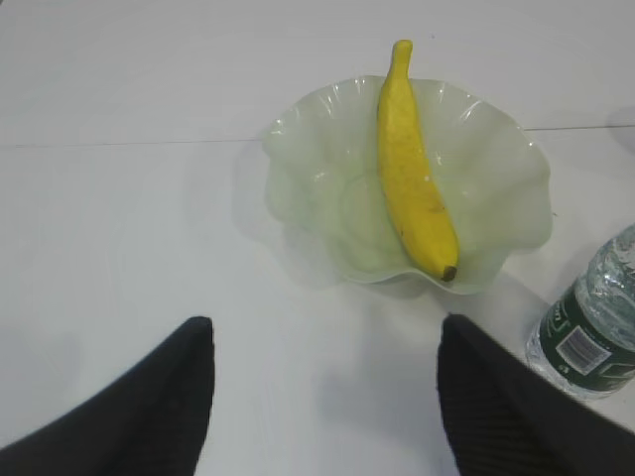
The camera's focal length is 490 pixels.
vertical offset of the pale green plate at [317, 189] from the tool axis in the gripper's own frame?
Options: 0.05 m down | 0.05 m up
0.05 m down
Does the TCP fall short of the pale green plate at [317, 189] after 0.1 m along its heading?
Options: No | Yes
Yes
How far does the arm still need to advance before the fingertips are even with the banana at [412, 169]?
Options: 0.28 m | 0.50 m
0.28 m
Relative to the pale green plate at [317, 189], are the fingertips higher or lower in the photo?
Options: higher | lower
lower
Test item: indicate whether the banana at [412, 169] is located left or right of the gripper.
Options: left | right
right
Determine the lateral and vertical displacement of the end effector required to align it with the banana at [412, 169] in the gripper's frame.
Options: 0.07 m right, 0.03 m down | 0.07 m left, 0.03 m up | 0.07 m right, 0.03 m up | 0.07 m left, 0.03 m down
0.07 m right, 0.03 m down
